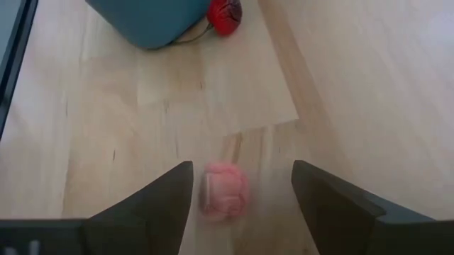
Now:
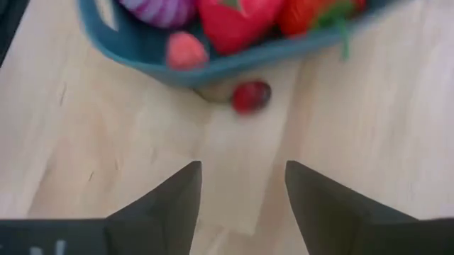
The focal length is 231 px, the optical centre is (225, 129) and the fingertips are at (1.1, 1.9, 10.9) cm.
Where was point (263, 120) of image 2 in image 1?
[245, 28]
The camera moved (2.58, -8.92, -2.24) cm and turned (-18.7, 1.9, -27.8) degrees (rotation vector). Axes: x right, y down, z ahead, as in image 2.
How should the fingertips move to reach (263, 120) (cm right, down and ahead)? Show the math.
In image 1: (245, 28)
Lens distortion: small
Without the rotation = (245, 28) rotated by (18.7, -1.9, 27.8) degrees = (316, -50)
Shift in y = -50 − 120 = -170 px
Pixels from centre = -50 − 129 = -179 px
Depth = (focal length × move down − pixels from centre × move ahead) / shift = (231 × (-8.92) − (-179) × (-2.24)) / (-170) = (-2060.52 − 400.96) / (-170) = -2461.48 / (-170) = 14.5 cm
Right of the camera = (x − centre x) × depth / focal length = (263 − 225) × 14.5 / 231 = 2.4 cm
Down from the camera = (y − centre y) × depth / focal length = (120 − 129) × 14.5 / 231 = -0.6 cm
From the fingertips = (right, down, depth) − fingertips = (2.4, -0.6, 14.5) − (1.1, 1.9, 10.9) = (1.3, -2.5, 3.6) cm
Would the fingertips close on that exact spot? no
